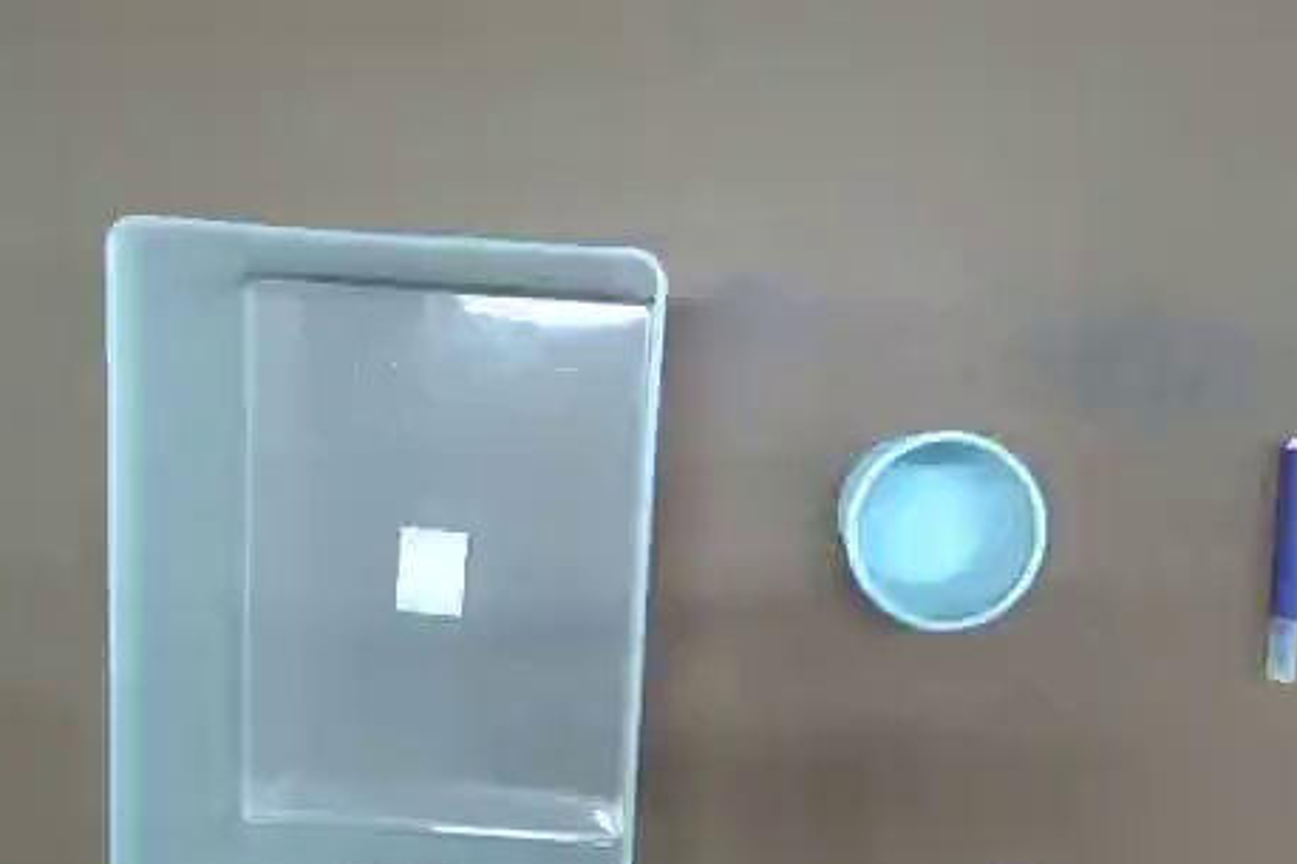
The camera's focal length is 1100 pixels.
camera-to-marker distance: 58.6 centimeters
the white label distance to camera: 58.6 centimeters
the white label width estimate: 3.6 centimeters
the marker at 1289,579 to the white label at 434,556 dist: 45.9 centimeters
